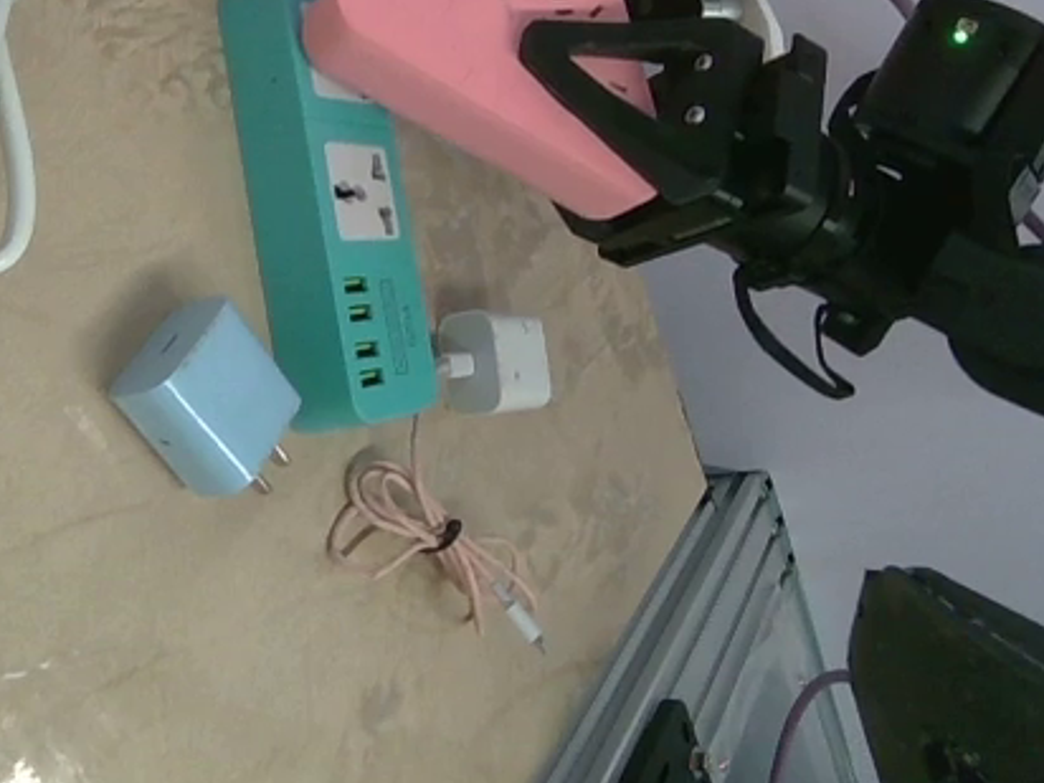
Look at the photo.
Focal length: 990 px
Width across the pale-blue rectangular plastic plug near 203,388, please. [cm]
4.3 cm
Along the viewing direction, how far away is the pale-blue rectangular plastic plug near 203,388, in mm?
278 mm
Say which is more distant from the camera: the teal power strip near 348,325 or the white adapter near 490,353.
The white adapter
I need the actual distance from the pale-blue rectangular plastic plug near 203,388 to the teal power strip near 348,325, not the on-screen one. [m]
0.064 m
